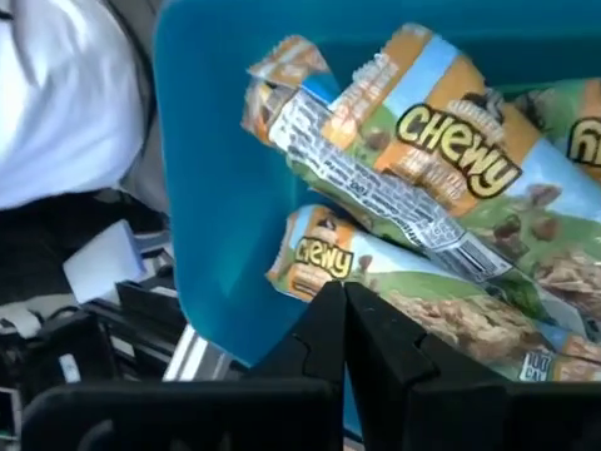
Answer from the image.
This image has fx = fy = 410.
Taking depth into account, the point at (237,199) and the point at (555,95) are 13 cm apart.
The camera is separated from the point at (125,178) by 70 cm.
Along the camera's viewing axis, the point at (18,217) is 73 cm out.
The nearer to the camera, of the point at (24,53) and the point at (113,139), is the point at (24,53).
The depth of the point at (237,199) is 18 cm.
